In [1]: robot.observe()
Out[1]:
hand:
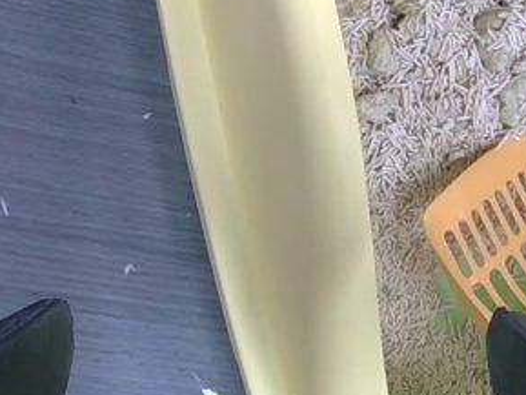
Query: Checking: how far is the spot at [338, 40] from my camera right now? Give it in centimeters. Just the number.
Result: 17.3
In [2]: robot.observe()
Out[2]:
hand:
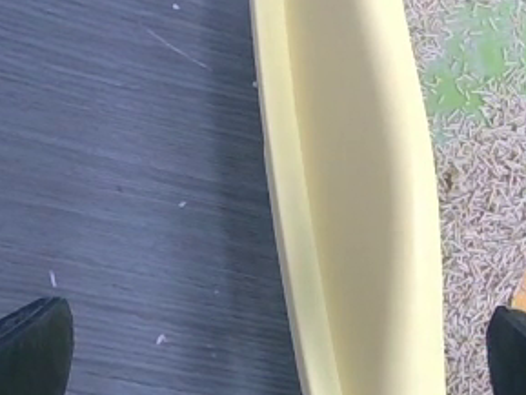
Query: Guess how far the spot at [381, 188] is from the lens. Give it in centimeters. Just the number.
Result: 22.4
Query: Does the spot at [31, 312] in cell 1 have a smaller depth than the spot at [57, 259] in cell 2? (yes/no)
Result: yes
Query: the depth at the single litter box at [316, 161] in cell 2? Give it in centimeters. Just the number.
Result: 25.7
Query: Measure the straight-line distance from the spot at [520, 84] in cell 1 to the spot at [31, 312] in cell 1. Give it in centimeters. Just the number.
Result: 24.6
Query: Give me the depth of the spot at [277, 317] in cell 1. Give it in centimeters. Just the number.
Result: 22.4
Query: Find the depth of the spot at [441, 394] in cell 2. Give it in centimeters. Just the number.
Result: 22.5
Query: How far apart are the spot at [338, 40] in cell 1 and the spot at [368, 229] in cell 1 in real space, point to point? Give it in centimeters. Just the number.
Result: 4.8
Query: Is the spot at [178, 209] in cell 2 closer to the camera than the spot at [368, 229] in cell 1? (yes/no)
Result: no
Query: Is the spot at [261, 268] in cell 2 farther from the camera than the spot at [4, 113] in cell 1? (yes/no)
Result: yes
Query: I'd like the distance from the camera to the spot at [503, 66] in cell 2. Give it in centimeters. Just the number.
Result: 39.0
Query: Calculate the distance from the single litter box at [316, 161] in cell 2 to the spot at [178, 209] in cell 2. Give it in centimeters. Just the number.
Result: 10.6
